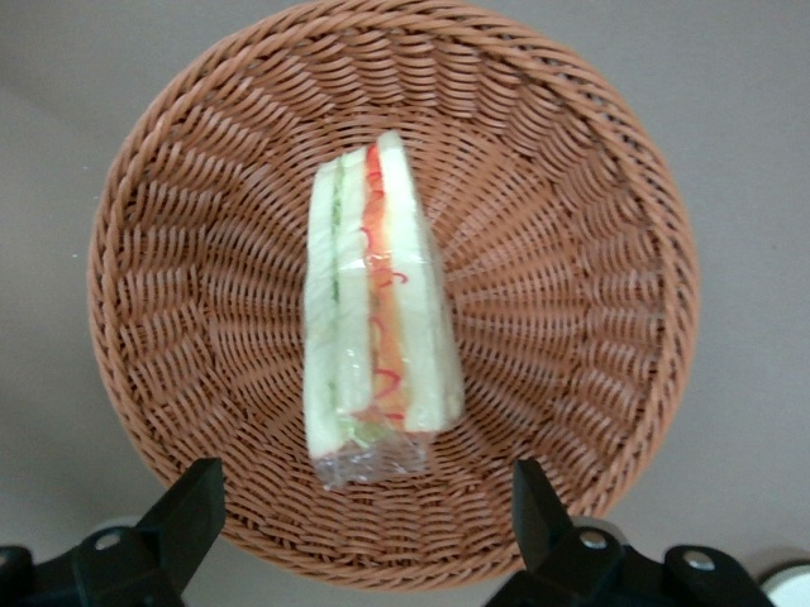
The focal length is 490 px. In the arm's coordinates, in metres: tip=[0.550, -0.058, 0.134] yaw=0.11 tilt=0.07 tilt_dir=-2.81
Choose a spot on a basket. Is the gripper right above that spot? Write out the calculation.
Basket: at (570, 316)
Spot straight below the gripper: (374, 456)
Offset right in the image ≈ 0.095 m
Offset up in the image ≈ 0.028 m
Image right, in the arm's axes = (cos(yaw), sin(yaw)) = (cos(0.11), sin(0.11)) = (0.994, 0.110)
Image up, in the arm's axes = (-sin(yaw), cos(yaw)) = (-0.110, 0.994)
Move = offset right × image right + offset up × image up = 0.095 × (0.994, 0.110) + 0.028 × (-0.110, 0.994) = (0.091, 0.038) m
New position = tip + move = (0.550, -0.058) + (0.091, 0.038) = (0.641, -0.020) m
Distance to move = √(0.091² + 0.038²) = 0.099 m
Lined up (within 0.02 m)? 0.099 ≥ 0.02, so no
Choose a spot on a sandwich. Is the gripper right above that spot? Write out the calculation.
Sandwich: at (373, 304)
Spot straight below the gripper: (374, 456)
Offset right in the image ≈ -0.001 m
Offset up in the image ≈ 0.050 m
Image right, in the arm's axes = (cos(yaw), sin(yaw)) = (cos(0.11), sin(0.11)) = (0.994, 0.110)
Image up, in the arm's axes = (-sin(yaw), cos(yaw)) = (-0.110, 0.994)
Move = offset right × image right + offset up × image up = -0.001 × (0.994, 0.110) + 0.050 × (-0.110, 0.994) = (-0.006, 0.050) m
New position = tip + move = (0.550, -0.058) + (-0.006, 0.050) = (0.544, -0.008) m
Distance to move = √((-0.006)² + 0.050²) = 0.050 m
Lined up (within 0.02 m)? 0.050 ≥ 0.02, so no
